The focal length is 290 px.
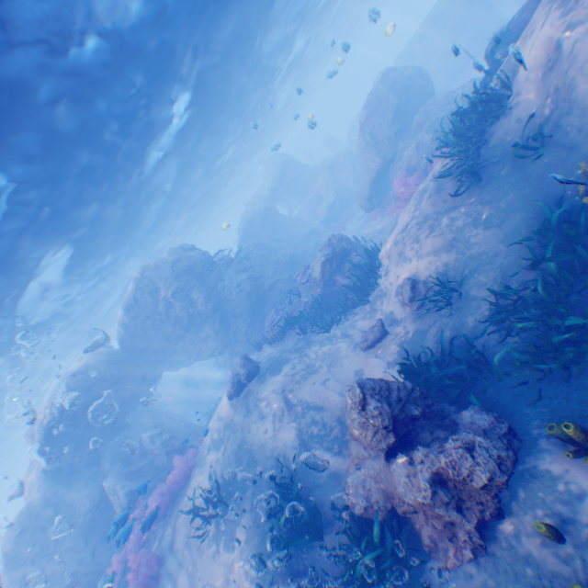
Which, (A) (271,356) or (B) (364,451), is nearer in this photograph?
(B) (364,451)

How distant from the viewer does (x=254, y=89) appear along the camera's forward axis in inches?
895

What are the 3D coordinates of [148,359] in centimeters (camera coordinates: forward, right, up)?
(1856, -919, -415)

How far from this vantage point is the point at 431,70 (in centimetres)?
2845

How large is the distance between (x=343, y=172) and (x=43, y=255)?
85.0 ft

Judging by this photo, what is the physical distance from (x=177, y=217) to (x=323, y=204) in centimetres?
1442

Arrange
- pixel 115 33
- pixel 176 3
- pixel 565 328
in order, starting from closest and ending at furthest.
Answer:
1. pixel 565 328
2. pixel 115 33
3. pixel 176 3

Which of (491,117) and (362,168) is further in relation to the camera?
(362,168)

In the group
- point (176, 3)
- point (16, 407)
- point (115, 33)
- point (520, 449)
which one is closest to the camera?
point (520, 449)

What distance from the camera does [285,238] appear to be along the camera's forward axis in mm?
29297

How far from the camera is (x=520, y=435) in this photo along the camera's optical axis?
17.0ft

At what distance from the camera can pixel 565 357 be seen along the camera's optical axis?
17.0 feet

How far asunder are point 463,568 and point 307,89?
4926cm

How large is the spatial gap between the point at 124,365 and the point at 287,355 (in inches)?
405

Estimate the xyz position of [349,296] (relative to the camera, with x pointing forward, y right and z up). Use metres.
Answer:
(13.50, 2.55, -0.11)

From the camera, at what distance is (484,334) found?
7043 millimetres

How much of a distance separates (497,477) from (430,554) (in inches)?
84.4

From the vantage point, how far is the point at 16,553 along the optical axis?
11805 mm

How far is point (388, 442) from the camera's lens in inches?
224

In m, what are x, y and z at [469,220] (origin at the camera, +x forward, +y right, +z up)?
(8.61, 5.13, 2.14)

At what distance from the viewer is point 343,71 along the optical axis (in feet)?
201

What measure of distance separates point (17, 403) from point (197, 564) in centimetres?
2639

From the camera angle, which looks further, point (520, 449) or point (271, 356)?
point (271, 356)
